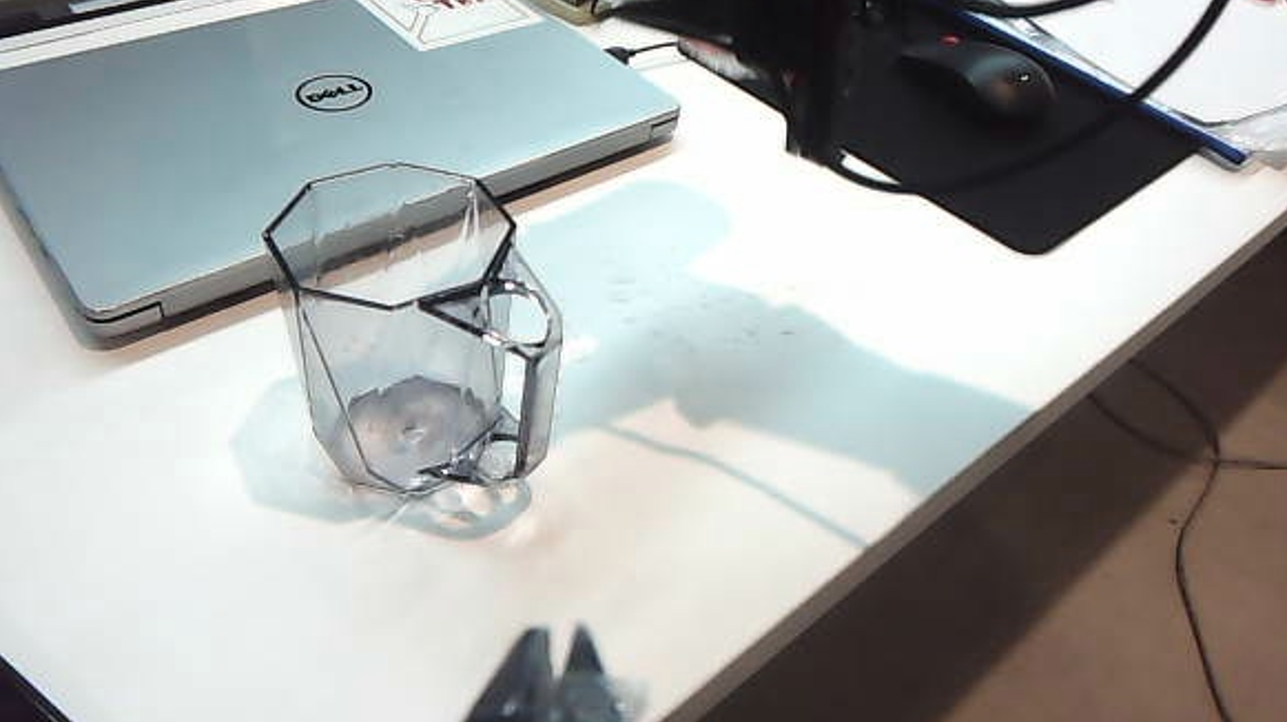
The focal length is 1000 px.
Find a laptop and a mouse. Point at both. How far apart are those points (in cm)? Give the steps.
Laptop: at (151, 153), depth ≈ 49.6 cm
Mouse: at (993, 80), depth ≈ 62.3 cm
Difference in the image plane ≈ 46.0 cm
Depth difference = 62.3 − 49.6 = 12.7 cm
Straight-line distance = √(difference in the image plane² + depth difference²) = √(46.0² + 12.7²) = 47.7 cm
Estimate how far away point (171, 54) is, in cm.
57.1
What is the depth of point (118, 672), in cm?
31.6
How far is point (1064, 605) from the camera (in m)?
1.222
